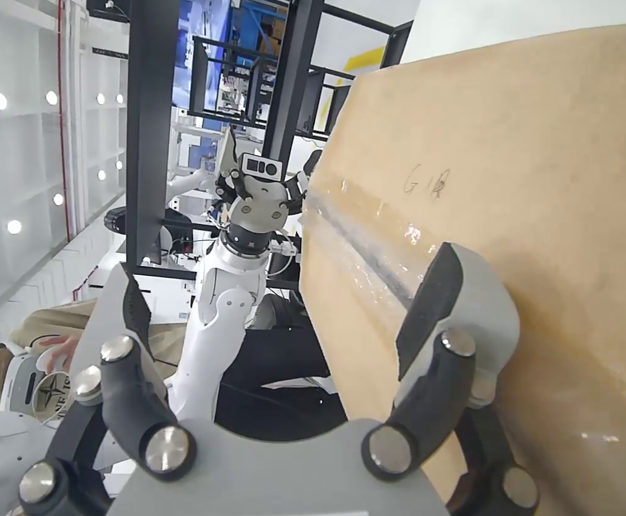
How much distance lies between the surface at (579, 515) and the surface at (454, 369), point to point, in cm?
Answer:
roughly 6.6 centimeters
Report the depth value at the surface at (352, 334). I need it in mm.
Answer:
Approximately 217 millimeters.
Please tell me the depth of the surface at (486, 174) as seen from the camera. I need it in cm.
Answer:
It's 12.1 centimeters away.
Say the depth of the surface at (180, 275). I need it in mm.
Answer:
It's roughly 760 millimeters from the lens.
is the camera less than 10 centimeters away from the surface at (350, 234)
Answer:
no
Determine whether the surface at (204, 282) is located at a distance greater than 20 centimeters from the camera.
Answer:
yes
